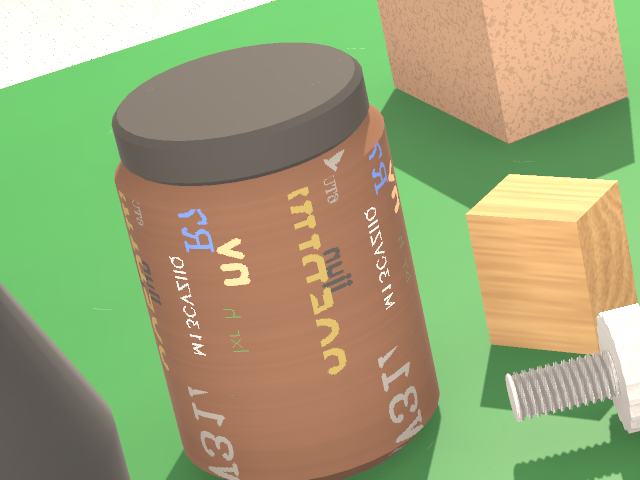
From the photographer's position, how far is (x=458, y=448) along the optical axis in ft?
2.558

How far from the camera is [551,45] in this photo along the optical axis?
987 millimetres

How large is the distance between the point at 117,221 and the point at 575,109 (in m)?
0.192

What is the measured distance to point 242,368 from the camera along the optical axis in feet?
2.476

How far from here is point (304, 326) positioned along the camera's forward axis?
748 mm

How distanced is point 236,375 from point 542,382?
94 millimetres

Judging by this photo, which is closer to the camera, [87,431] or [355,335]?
[87,431]

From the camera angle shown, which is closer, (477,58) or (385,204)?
(385,204)

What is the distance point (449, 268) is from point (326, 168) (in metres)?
0.173

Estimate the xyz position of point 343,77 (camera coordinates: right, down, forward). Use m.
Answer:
(0.007, -0.050, 0.751)

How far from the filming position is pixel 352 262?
748 millimetres

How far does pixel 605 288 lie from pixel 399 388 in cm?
8.8

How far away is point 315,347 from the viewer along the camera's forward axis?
75.1 cm

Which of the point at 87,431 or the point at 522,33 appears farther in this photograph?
the point at 522,33

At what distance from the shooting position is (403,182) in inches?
38.57

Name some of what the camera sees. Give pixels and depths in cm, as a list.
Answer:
- block (551,260): 80.9 cm
- jar (275,263): 73.8 cm

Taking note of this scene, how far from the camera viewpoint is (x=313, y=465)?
0.767 meters

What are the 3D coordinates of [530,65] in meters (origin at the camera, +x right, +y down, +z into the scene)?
(0.084, -0.070, 0.986)
